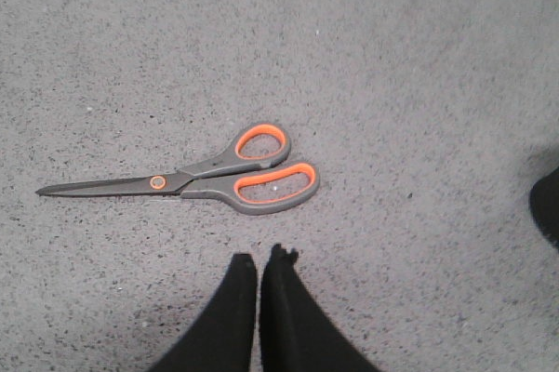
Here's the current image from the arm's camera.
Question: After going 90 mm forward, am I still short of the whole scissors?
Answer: yes

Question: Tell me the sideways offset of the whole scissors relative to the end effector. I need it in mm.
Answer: left by 28 mm

